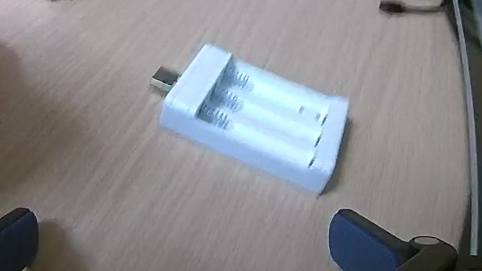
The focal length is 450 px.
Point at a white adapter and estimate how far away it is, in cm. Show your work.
Location: (280, 127)
Edge pixels: (155, 74), (338, 149)
Span in the image = √((338 − 155)² + (149 − 74)²) = 198 px
Real span ≈ 9.2 cm
Distance = focal length × real span ÷ span in the image = 450 × 9.2 ÷ 198 = 20.9 cm
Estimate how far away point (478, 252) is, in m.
0.145
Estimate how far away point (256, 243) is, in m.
0.166
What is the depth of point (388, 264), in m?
0.094
